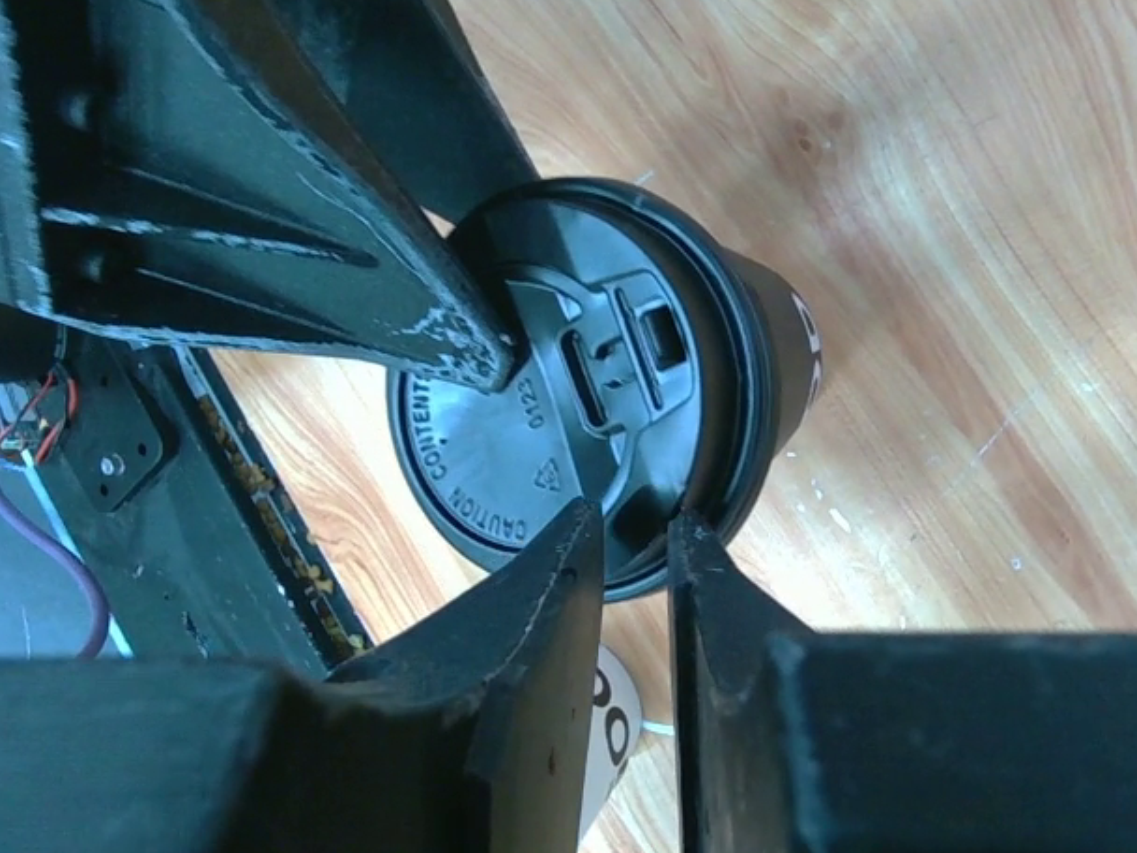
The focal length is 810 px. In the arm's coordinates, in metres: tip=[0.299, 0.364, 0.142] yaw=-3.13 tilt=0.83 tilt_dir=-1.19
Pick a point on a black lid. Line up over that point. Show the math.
Black lid: pixel (610, 425)
Where the gripper would land: (644, 511)
Error right in the image ~ -0.008 m
Error up in the image ~ 0.016 m
Image right, in the arm's axes = (cos(yaw), sin(yaw)) = (cos(-3.13), sin(-3.13)) = (-1.000, -0.012)
Image up, in the arm's axes = (-sin(yaw), cos(yaw)) = (0.012, -1.000)
Move = error right * image right + error up * image up = -0.008 * (-1.000, -0.012) + 0.016 * (0.012, -1.000) = (0.008, -0.016) m
New position = tip + move = (0.299, 0.364) + (0.008, -0.016) = (0.307, 0.348) m
Length of the move = sqrt(0.008**2 + (-0.016)**2) = 0.018 m
Lined up before the move (within 0.02 m)? 0.018 < 0.02, so yes
